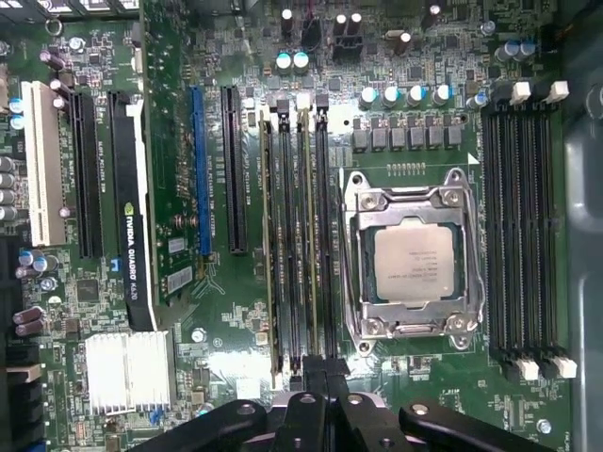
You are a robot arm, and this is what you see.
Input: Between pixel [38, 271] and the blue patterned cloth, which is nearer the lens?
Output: I can't find the blue patterned cloth in this picture.
Input: Point to the wide black card.
Output: [133, 206]
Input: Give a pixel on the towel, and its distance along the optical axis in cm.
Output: I don't see any towel in this image.
Input: How far do you reckon pixel [503, 207] is from the square silver processor socket near [415, 263]? I need it in cm. A rough figure will do.
Output: 6 cm
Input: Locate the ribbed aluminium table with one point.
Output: No ribbed aluminium table in view, so I can't say.
